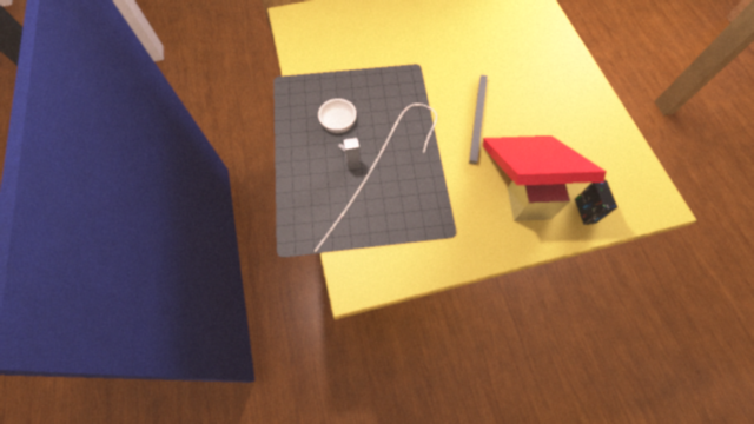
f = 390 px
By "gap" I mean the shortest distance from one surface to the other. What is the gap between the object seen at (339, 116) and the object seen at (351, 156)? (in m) Around 0.070 m.
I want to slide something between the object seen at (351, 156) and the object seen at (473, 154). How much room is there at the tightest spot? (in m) Around 0.236 m.
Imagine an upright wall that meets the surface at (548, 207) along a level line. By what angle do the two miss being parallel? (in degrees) Around 1 degree.
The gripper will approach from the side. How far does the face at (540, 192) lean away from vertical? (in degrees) Around 90 degrees.
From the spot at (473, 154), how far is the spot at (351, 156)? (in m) Around 0.264 m.
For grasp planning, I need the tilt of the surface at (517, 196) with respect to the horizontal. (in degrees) Around 90 degrees.
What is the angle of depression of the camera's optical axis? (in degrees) Around 66 degrees.
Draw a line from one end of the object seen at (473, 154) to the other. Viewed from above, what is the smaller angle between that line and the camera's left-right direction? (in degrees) Around 78 degrees.
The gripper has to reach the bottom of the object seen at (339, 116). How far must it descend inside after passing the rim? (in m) Around 0.021 m.
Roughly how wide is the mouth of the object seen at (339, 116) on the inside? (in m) Around 0.077 m.
